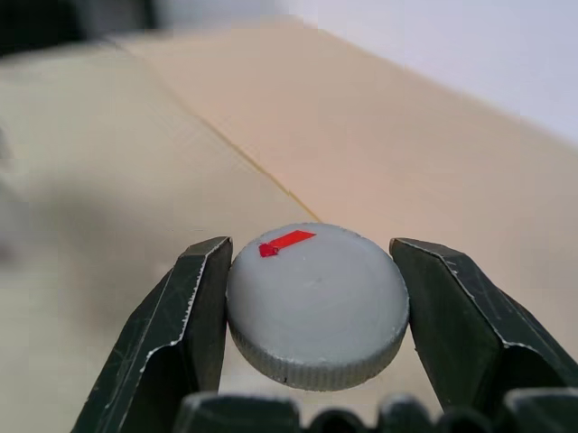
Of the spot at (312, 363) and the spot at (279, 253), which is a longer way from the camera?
The spot at (279, 253)
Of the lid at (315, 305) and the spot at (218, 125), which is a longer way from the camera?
The spot at (218, 125)
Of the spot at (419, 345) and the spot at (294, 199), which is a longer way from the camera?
The spot at (294, 199)
